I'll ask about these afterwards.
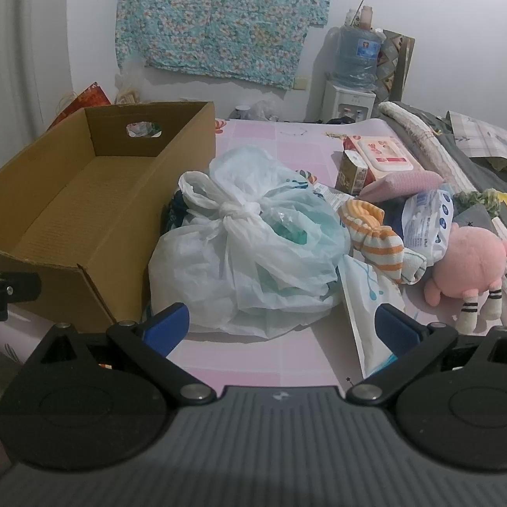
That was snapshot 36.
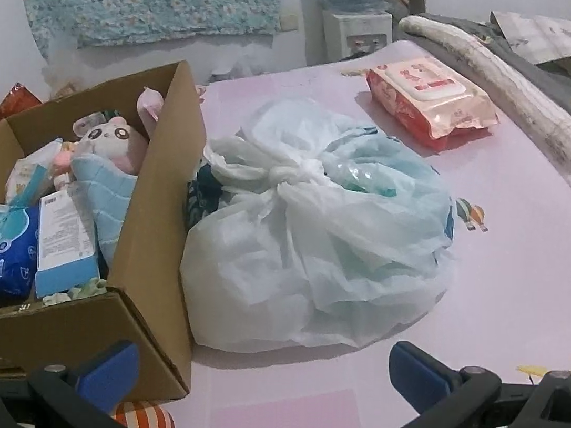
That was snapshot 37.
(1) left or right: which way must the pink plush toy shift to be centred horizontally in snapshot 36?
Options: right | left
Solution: left
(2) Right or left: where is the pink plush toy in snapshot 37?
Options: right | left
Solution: left
